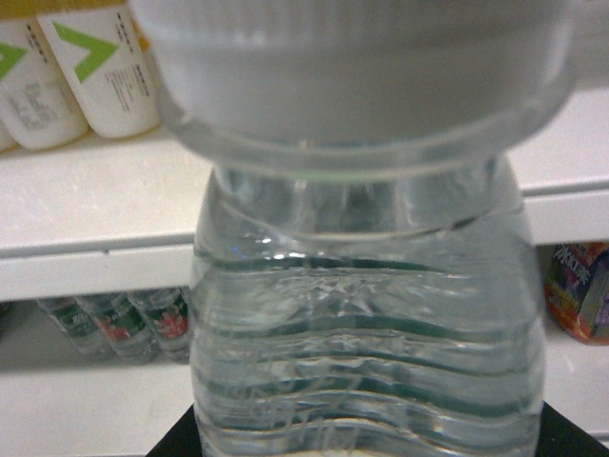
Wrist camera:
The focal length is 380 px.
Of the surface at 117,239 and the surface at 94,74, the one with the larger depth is the surface at 94,74.
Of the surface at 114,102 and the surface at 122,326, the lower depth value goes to the surface at 114,102.
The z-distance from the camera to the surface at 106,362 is 51.8 centimeters.
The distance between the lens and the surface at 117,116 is 33.0 centimeters.
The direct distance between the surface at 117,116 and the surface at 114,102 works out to 1.3 centimeters.
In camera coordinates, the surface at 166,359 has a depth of 50.6 centimeters.
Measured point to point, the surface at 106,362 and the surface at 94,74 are 38.6 centimeters apart.
